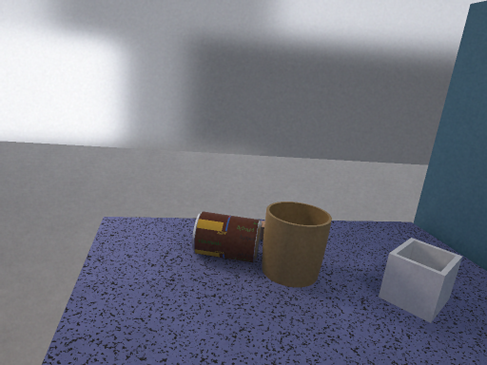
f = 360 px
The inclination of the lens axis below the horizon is 17 deg.
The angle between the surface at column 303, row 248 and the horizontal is 88 deg.
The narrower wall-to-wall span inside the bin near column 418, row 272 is 6.3 cm.
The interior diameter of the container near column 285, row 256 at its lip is 9.6 cm.
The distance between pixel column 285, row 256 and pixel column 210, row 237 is 12.9 cm.
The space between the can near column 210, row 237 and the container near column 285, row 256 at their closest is 0.6 cm.
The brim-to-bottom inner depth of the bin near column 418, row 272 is 6.9 cm.
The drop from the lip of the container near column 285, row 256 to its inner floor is 10.3 cm.
